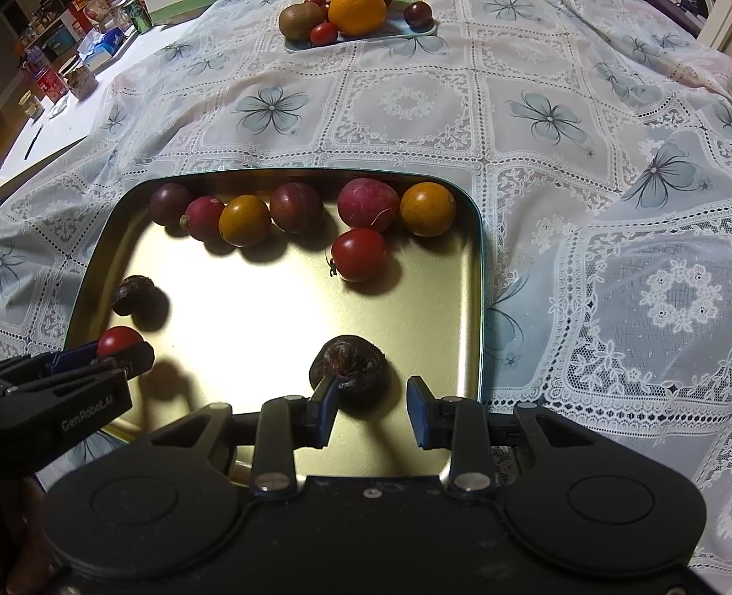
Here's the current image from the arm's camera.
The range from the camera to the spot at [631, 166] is 238 mm.
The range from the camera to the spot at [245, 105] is 285 mm.
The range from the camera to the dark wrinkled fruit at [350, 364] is 182 mm.
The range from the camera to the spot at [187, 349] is 224 mm.
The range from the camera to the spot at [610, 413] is 120 mm.
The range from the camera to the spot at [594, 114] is 257 mm.
